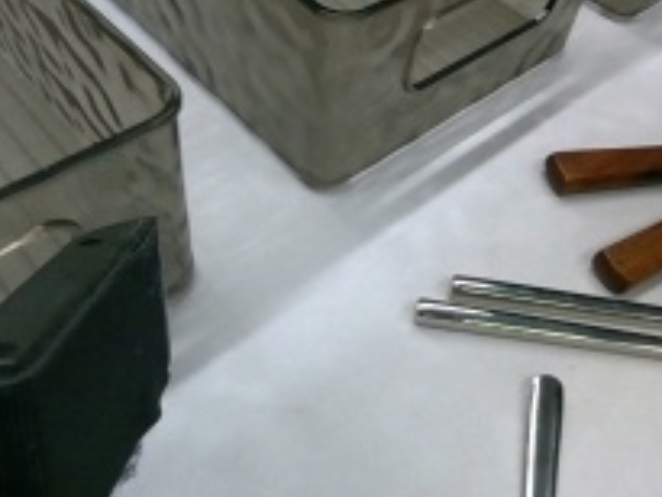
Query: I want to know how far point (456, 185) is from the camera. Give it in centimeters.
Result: Roughly 25.8 cm
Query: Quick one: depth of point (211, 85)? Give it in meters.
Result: Roughly 0.271 m
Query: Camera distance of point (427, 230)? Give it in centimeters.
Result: Roughly 24.4 cm
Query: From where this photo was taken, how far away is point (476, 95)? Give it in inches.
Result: Roughly 10.9 in
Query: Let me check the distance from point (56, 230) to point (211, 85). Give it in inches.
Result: Roughly 4.9 in
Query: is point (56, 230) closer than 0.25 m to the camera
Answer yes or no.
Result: Yes
